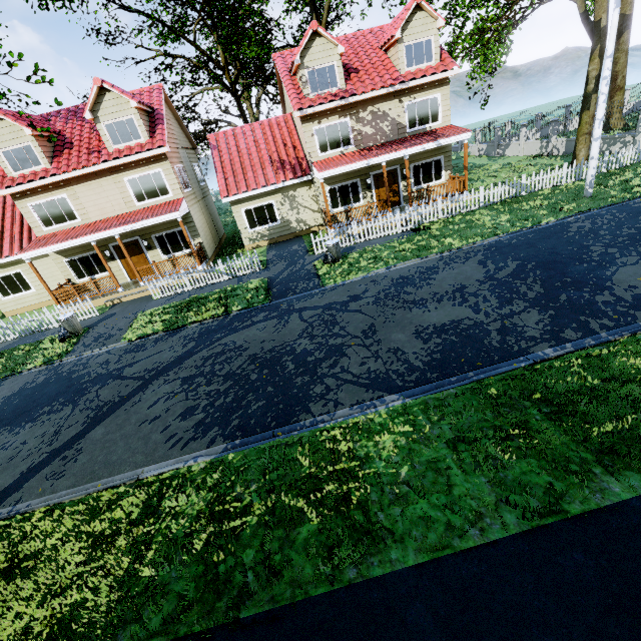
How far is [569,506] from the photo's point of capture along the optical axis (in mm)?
4180

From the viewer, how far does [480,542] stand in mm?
4062

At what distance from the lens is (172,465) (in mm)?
6488

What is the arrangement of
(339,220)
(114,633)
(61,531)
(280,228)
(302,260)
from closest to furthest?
(114,633) < (61,531) < (302,260) < (339,220) < (280,228)

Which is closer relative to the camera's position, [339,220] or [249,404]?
[249,404]

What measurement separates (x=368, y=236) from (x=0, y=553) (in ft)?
53.2

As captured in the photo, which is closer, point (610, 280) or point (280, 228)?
point (610, 280)

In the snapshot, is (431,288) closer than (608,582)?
No

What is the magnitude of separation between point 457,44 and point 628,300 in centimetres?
1715

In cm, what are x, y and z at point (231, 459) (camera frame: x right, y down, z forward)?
(-172, 269, 622)

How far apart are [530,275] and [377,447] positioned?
7.58m

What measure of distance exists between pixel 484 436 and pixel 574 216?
40.7 ft

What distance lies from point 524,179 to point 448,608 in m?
18.5

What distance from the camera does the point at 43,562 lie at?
5.21 m

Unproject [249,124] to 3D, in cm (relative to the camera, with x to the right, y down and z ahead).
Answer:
(-428, -1188, 1944)

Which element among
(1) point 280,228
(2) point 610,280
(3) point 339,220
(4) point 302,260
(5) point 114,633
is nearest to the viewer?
(5) point 114,633

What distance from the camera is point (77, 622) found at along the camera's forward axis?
171 inches

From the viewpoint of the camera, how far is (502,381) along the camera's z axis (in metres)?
6.43

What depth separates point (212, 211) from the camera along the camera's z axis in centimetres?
2350

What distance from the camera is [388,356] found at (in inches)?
314

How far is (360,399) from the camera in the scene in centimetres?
694

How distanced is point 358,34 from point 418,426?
21.9m

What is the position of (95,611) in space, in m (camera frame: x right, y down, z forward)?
(-3.09, 4.00, 4.41)
